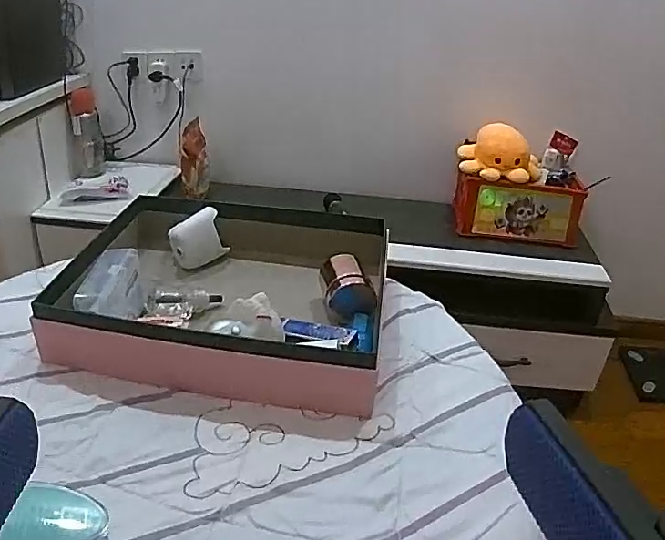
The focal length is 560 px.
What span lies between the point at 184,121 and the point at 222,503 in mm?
1389

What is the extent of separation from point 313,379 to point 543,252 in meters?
1.092

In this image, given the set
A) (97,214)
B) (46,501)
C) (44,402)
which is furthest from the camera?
(97,214)

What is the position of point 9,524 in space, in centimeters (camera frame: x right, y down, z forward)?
(-17.9, 14.9, 25.8)

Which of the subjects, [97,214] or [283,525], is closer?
[283,525]

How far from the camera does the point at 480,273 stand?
1.262 metres

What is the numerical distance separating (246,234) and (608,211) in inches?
52.34

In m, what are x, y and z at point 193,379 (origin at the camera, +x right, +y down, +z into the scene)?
(-0.105, 0.084, 0.414)

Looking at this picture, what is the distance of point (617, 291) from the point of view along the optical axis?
1.665m

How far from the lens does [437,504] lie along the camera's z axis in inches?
13.36

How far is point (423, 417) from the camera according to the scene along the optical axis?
409 mm

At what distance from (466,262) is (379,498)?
0.992 m

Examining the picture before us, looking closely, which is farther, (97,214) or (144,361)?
(97,214)

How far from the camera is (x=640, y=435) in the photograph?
1319 millimetres

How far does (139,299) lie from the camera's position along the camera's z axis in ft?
1.586

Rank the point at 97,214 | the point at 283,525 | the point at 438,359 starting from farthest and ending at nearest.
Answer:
1. the point at 97,214
2. the point at 438,359
3. the point at 283,525

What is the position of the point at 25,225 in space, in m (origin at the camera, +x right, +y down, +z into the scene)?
(-0.787, -0.111, 1.289)

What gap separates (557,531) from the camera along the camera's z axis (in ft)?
0.291

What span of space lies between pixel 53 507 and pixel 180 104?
55.54 inches

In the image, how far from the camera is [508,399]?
434 millimetres

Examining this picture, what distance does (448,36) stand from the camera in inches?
53.99

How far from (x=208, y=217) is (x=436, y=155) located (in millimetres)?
1080

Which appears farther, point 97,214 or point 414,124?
point 414,124
